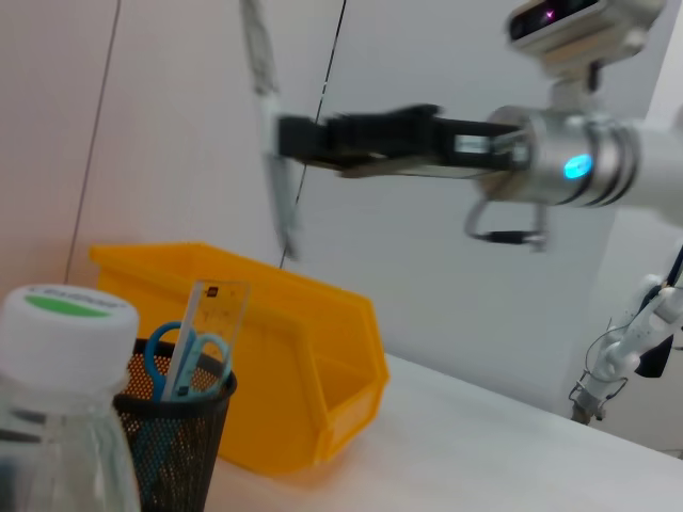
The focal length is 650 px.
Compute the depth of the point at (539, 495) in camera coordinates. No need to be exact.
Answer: roughly 544 mm
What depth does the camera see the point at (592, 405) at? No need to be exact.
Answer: roughly 1953 mm
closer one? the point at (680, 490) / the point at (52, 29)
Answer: the point at (52, 29)
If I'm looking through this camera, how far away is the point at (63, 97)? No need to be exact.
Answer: roughly 491 mm
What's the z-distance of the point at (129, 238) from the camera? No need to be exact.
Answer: roughly 608 mm
